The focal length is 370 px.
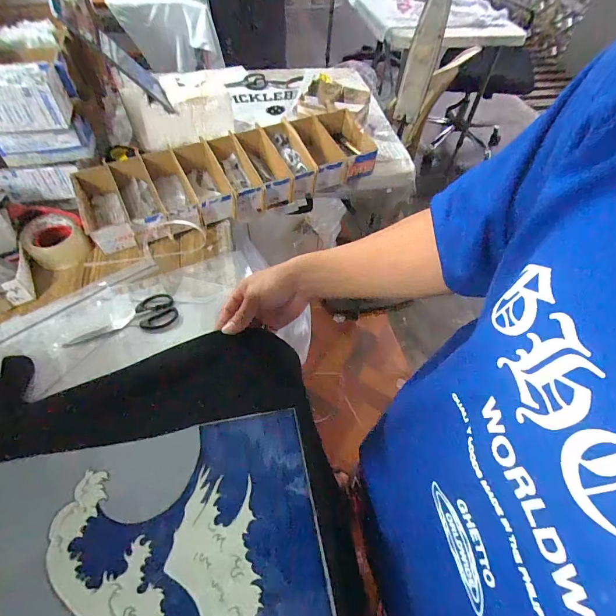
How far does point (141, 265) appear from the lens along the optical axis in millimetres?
725

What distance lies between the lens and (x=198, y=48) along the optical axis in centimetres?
129.1

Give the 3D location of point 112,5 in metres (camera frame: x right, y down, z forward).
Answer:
(-0.624, -0.963, 1.173)

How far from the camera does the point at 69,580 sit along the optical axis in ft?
1.106

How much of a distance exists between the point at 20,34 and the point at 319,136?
1.954 feet

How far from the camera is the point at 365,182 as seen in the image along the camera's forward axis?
922mm

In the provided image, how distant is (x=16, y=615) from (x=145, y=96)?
867mm

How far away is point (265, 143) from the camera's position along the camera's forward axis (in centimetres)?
83.2

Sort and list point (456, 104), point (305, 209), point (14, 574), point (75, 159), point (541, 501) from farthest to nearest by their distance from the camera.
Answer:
point (456, 104) > point (305, 209) > point (75, 159) > point (14, 574) > point (541, 501)

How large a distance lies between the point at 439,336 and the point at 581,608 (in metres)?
1.410

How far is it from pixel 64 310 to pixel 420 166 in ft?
8.273

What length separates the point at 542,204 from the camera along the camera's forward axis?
209 mm

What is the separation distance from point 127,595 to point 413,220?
18.11 inches

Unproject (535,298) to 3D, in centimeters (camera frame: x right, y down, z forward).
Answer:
(11.9, -0.5, 19.2)

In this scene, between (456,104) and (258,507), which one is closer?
(258,507)

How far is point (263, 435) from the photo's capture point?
0.419 metres

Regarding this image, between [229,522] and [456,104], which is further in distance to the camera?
[456,104]

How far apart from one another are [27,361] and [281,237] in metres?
0.950

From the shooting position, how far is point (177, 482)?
0.387m

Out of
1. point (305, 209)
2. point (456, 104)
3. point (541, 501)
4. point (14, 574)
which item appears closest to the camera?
point (541, 501)

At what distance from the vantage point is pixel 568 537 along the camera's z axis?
0.178 metres

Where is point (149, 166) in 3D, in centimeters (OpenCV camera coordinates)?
(-33.3, -29.7, 77.4)

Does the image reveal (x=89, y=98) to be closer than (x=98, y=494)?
No
